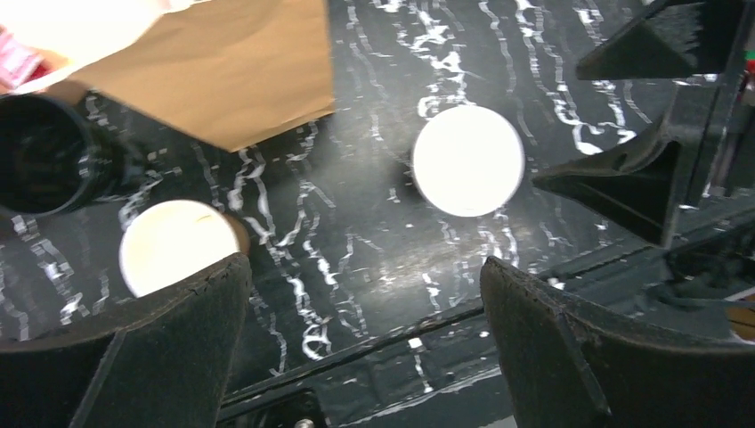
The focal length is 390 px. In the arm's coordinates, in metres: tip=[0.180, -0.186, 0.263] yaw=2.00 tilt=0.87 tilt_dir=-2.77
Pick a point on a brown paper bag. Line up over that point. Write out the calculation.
Brown paper bag: at (223, 71)
Spot straight below the gripper: (349, 232)
Gap right in the image ≈ -0.072 m
Gap up in the image ≈ 0.096 m
Image right, in the arm's axes = (cos(yaw), sin(yaw)) = (cos(2.00), sin(2.00)) = (-0.416, 0.909)
Image up, in the arm's axes = (-sin(yaw), cos(yaw)) = (-0.909, -0.416)
Move = gap right * image right + gap up * image up = -0.072 * (-0.416, 0.909) + 0.096 * (-0.909, -0.416) = (-0.057, -0.105) m
Goal = tip + move = (0.180, -0.186) + (-0.057, -0.105) = (0.123, -0.291) m
Distance to move = sqrt((-0.057)^2 + (-0.105)^2) = 0.119 m
Lined up before moving (within 0.02 m)? 0.119 >= 0.02, so no
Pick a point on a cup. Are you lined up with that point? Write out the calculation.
Cup: at (182, 236)
Spot straight below the gripper: (349, 232)
Gap right in the image ≈ -0.155 m
Gap up in the image ≈ -0.003 m
Image right, in the arm's axes = (cos(yaw), sin(yaw)) = (cos(2.00), sin(2.00)) = (-0.416, 0.909)
Image up, in the arm's axes = (-sin(yaw), cos(yaw)) = (-0.909, -0.416)
Move = gap right * image right + gap up * image up = -0.155 * (-0.416, 0.909) + (-0.003) * (-0.909, -0.416) = (0.067, -0.140) m
Goal = tip + move = (0.180, -0.186) + (0.067, -0.140) = (0.247, -0.326) m
Distance to move = sqrt(0.067^2 + (-0.140)^2) = 0.155 m
Lined up (within 0.02 m)? 0.155 >= 0.02, so no
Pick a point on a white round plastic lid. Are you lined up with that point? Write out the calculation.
White round plastic lid: at (467, 156)
Spot straight below the gripper: (349, 232)
Gap right in the image ≈ 0.090 m
Gap up in the image ≈ 0.064 m
Image right, in the arm's axes = (cos(yaw), sin(yaw)) = (cos(2.00), sin(2.00)) = (-0.416, 0.909)
Image up, in the arm's axes = (-sin(yaw), cos(yaw)) = (-0.909, -0.416)
Move = gap right * image right + gap up * image up = 0.090 * (-0.416, 0.909) + 0.064 * (-0.909, -0.416) = (-0.096, 0.055) m
Goal = tip + move = (0.180, -0.186) + (-0.096, 0.055) = (0.084, -0.131) m
Distance to move = sqrt((-0.096)^2 + 0.055^2) = 0.111 m
Lined up (within 0.02 m)? 0.111 >= 0.02, so no
